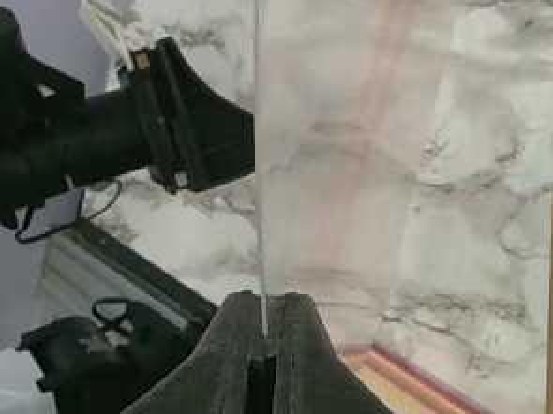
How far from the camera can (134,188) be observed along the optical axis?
770mm

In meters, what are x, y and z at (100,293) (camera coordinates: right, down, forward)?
(-0.190, 0.094, 0.806)

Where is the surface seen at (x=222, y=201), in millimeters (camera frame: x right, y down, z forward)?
(-48, -5, 665)

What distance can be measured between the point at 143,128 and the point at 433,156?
197mm

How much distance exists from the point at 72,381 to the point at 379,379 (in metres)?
0.239

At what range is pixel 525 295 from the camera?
0.451 metres

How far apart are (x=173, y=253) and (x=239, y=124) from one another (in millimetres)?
267

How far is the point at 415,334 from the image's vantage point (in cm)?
51.1

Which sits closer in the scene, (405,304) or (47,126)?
(47,126)

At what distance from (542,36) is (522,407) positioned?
0.757 feet

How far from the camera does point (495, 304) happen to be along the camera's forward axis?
1.530 ft

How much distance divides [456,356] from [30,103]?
31.2 cm

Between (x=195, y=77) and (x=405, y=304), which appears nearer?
(x=195, y=77)

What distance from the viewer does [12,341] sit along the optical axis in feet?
2.968

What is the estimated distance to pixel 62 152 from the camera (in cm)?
44.1

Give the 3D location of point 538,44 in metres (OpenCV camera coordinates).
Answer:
(0.163, -0.101, 0.451)

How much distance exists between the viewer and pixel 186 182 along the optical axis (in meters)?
0.481

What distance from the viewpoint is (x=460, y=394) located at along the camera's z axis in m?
0.483

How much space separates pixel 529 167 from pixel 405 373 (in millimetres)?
166

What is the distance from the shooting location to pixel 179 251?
70.9cm

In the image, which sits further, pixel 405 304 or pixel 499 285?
pixel 405 304
